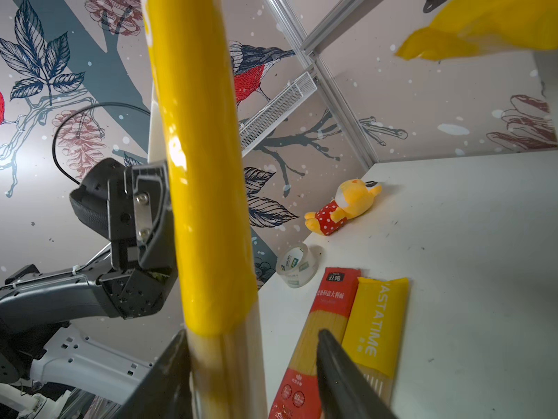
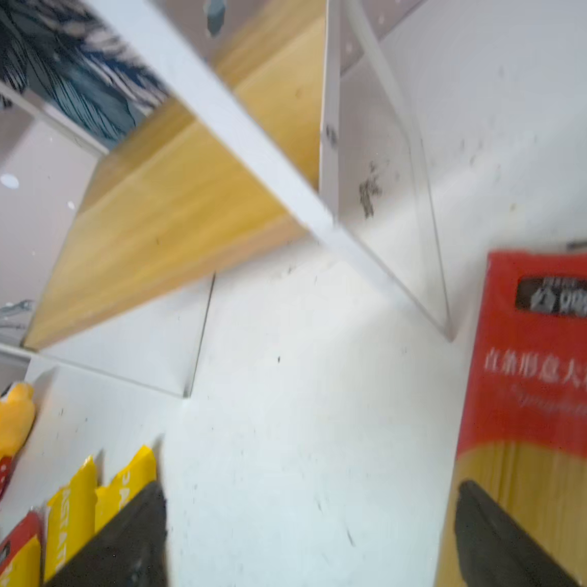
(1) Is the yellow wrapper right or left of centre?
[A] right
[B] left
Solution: [B] left
